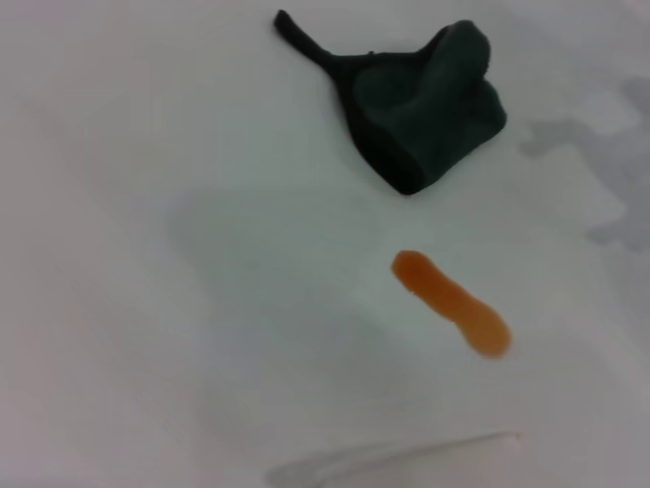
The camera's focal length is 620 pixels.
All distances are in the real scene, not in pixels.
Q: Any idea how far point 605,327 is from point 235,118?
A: 22.9 cm.
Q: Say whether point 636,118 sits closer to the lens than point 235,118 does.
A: No.
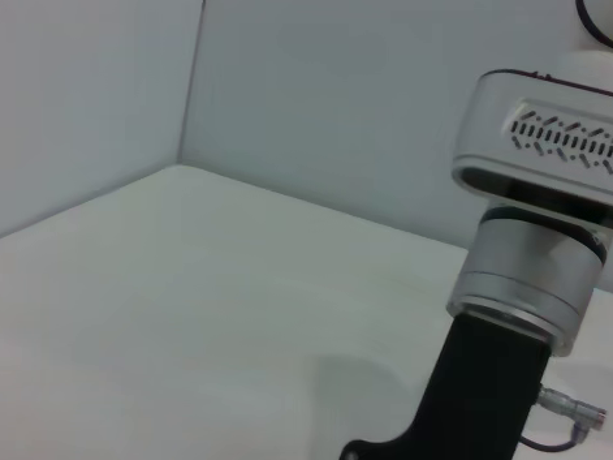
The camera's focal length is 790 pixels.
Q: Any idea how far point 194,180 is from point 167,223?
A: 15.0 cm.
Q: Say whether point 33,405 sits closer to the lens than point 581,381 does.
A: Yes.
